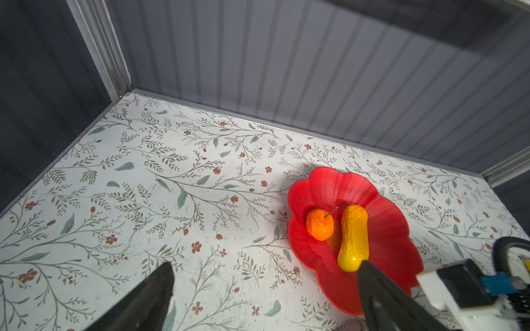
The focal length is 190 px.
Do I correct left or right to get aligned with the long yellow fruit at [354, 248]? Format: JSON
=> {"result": "right"}
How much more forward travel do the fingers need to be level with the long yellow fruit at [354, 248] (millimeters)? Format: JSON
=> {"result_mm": 157}
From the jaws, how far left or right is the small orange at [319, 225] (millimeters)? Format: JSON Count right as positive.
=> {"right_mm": 97}
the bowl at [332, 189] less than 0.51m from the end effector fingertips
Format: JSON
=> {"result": true}
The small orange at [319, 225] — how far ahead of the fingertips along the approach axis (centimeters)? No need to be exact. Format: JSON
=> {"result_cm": 19}
